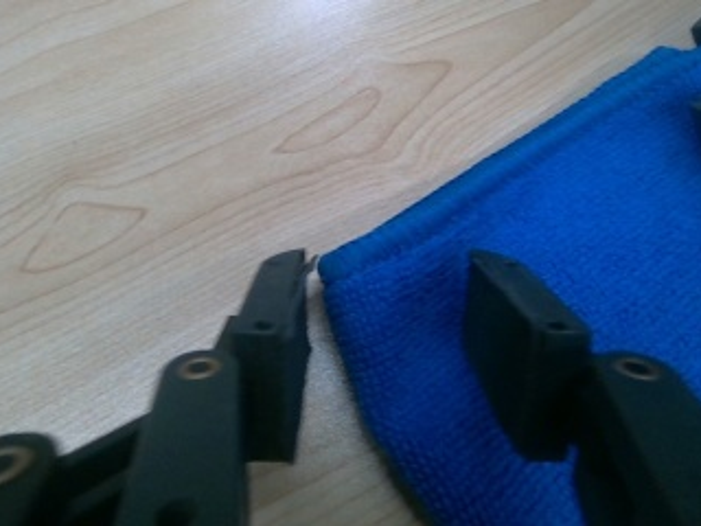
Q1. Estimate depth: the cloth @ column 599, row 288. In centimetres, please. A rough figure will do. Digits only.
A1. 10

Q2. Please tell me the depth of the spot at pixel column 415, row 364 as seen from the camera. In centimetres, please. A rough figure will do. Digits only.
A2. 9

Q3. What distance is the spot at pixel column 651, row 121 from the camera at? In centimetres, please. A rough figure will do. Digits only.
A3. 12

